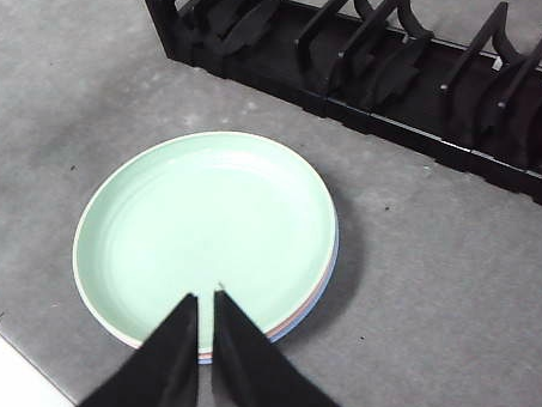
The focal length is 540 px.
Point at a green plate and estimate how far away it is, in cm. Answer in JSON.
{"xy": [206, 236], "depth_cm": 44.2}
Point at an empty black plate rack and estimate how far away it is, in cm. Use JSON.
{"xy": [375, 65], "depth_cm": 49.3}
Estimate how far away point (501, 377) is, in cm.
33.4
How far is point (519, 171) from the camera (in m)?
0.391
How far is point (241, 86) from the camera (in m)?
0.546
